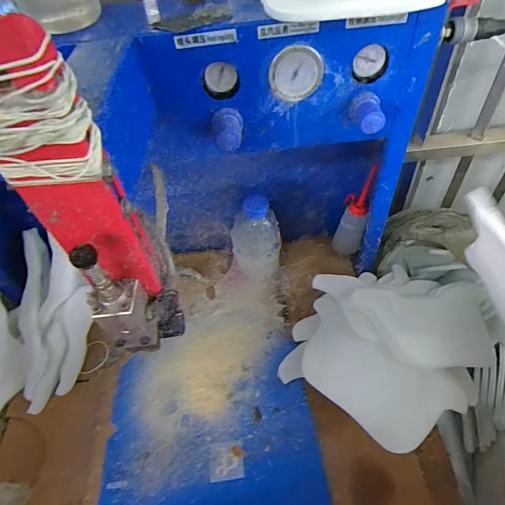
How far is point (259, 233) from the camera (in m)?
0.601
